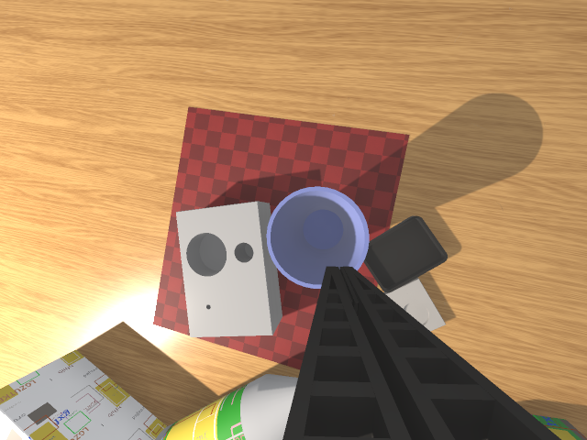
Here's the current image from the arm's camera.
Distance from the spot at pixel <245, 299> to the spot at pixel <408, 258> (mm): 181
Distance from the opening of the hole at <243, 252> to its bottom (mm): 29
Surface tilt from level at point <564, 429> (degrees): 90
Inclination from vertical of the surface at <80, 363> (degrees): 0
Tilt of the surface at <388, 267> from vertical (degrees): 90
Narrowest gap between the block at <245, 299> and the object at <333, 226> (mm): 29
